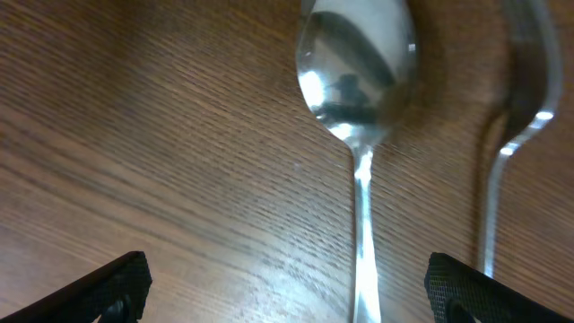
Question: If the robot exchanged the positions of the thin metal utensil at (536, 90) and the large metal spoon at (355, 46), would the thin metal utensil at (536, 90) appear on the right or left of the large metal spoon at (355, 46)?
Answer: Left

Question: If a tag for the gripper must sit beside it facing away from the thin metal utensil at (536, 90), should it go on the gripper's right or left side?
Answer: Left

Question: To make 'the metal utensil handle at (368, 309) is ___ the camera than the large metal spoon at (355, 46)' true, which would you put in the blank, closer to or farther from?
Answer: Farther from

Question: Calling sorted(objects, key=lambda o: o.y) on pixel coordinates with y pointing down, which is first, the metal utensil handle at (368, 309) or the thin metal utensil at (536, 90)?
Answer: The thin metal utensil

